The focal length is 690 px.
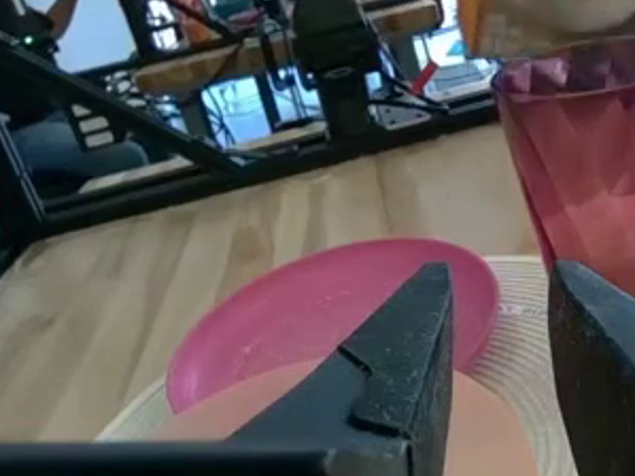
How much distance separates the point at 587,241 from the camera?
307 mm

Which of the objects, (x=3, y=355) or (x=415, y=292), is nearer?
(x=415, y=292)

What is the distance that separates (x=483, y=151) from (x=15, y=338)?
463 mm

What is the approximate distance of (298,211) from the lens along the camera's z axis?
0.713 meters

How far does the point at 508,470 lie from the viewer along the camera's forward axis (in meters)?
0.240

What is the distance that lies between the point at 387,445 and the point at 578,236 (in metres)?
0.278

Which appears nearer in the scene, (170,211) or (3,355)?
(3,355)

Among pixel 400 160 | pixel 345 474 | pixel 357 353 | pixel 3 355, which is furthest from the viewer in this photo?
pixel 400 160

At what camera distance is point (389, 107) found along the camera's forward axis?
859 mm

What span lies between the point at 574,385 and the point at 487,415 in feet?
0.602

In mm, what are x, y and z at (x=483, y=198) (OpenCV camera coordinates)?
(151, -35, 605)

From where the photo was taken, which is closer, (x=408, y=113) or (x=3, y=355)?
(x=3, y=355)

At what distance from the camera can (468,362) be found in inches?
14.67

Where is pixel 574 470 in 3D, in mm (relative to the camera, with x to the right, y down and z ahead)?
(115, 105, 297)

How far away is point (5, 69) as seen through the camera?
834mm

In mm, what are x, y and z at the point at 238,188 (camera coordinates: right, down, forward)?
(-88, -61, 844)

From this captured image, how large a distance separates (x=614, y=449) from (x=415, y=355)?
2.6cm

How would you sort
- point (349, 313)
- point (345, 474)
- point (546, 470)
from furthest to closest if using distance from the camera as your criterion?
point (349, 313), point (546, 470), point (345, 474)

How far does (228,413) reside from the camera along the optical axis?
0.321 meters

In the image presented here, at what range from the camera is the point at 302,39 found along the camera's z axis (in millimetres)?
716

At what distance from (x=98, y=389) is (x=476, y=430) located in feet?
1.045

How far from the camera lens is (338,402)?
0.211 feet

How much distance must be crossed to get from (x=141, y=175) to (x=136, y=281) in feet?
0.959
